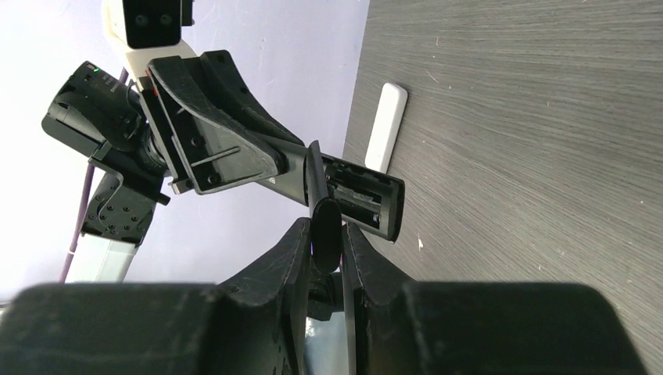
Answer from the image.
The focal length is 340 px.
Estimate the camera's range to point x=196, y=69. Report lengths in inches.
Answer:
Maybe 10.0 in.
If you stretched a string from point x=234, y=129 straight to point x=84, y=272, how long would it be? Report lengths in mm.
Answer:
About 278 mm apart.
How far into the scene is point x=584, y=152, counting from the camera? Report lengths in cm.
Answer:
I'd estimate 23.4 cm.
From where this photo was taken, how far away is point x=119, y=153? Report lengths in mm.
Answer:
Close to 314 mm.
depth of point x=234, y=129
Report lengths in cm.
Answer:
I'd estimate 21.8 cm.
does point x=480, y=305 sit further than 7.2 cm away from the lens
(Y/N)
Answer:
N
